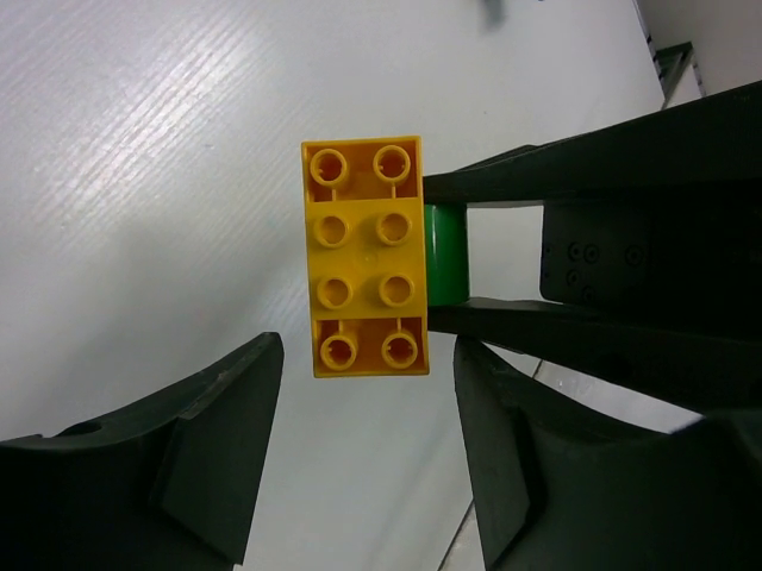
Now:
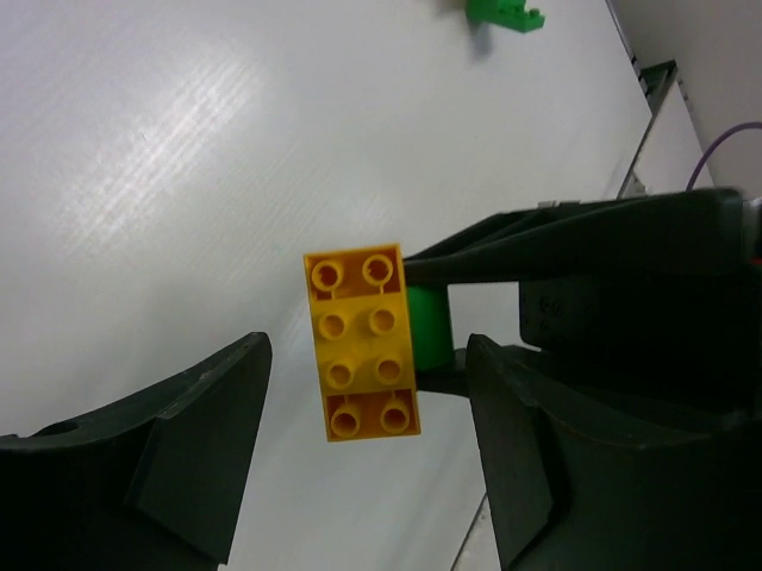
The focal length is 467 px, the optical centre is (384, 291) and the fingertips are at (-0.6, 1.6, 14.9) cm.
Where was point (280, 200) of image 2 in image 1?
[275, 170]
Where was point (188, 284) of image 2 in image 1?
[172, 258]
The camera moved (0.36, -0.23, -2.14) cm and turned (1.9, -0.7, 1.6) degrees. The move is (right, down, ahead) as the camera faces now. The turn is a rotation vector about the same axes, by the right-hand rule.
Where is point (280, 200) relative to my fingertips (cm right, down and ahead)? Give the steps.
In image 1: (275, 170)
Lens distortion: small
With the camera's turn undone = (275, 170) rotated by (-1.9, 0.7, -1.6) degrees = (279, 190)
Parallax in y = 190 − 200 = -10 px
Pixels from centre = 190 − 291 = -101 px
Depth = (focal length × move down − pixels from centre × move ahead) ÷ parallax = (467 × (-0.23) − (-101) × (-2.14)) ÷ (-10) = (-107.41 − 216.14) ÷ (-10) = -323.55 ÷ (-10) = 32.4 cm
Right of the camera = (x − centre x) × depth ÷ focal length = (280 − 384) × 32.4 ÷ 467 = -7.2 cm
Down from the camera = (y − centre y) × depth ÷ focal length = (200 − 291) × 32.4 ÷ 467 = -6.3 cm
Offset = (right, down, depth) − fingertips = (-7.2, -6.3, 32.4) − (-0.6, 1.6, 14.9) = (-6.6, -7.9, 17.5) cm
Between the fingers? no
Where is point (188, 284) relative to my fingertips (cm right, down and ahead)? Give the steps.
In image 1: (172, 258)
Lens distortion: small
With the camera's turn undone = (172, 258) rotated by (-1.9, 0.7, -1.6) degrees = (179, 279)
Parallax in x = 179 − 188 = -9 px, too small to triangulate
Depth by eye ≈ 28.6 cm
Right of the camera = (x − centre x) × depth ÷ focal length = (188 − 384) × 28.6 ÷ 467 = -12.0 cm
Down from the camera = (y − centre y) × depth ÷ focal length = (284 − 291) × 28.6 ÷ 467 = -0.4 cm
Offset = (right, down, depth) − fingertips = (-12.0, -0.4, 28.6) − (-0.6, 1.6, 14.9) = (-11.4, -2.0, 13.7) cm
Between the fingers? no
